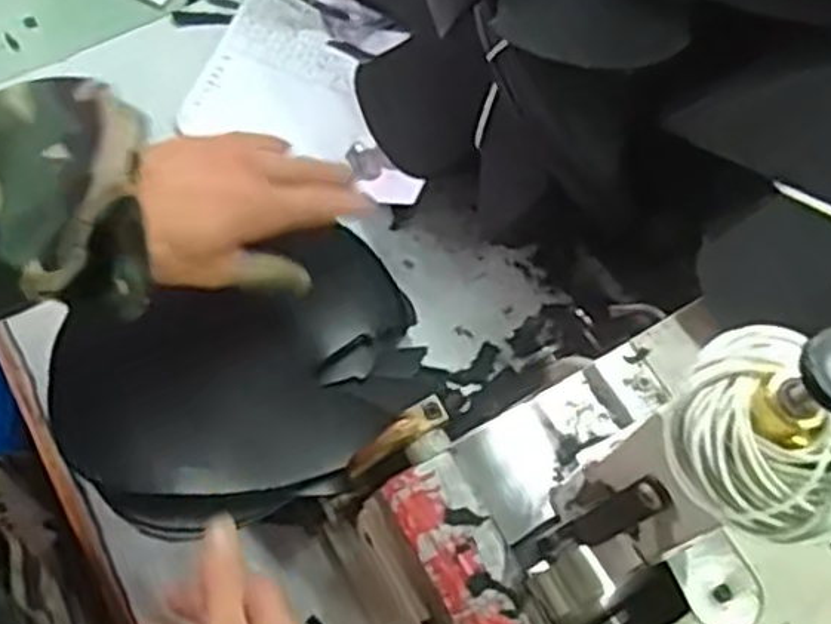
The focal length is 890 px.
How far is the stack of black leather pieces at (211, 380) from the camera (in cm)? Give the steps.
Opposite edges: (56, 446), (416, 320)
True span ≈ 21.9 cm
Apparent span = √((416 − 56)² + (446 − 320)²) = 381 px
Distance = focal length × true span / apparent span = 890 × 21.9 / 381 = 51.2 cm
